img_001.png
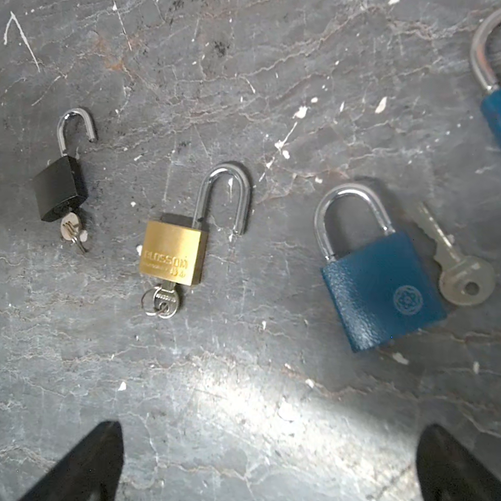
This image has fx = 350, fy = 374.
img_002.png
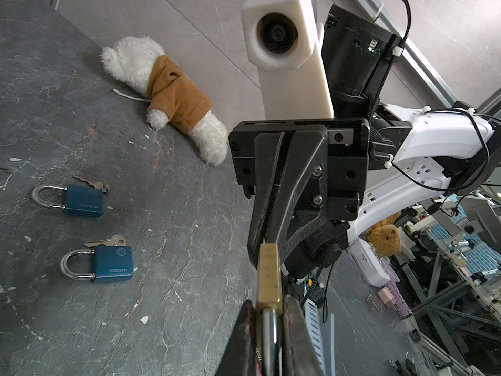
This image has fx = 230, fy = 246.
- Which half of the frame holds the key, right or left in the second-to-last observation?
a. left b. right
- b.
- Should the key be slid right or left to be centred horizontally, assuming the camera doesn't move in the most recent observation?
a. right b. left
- a.
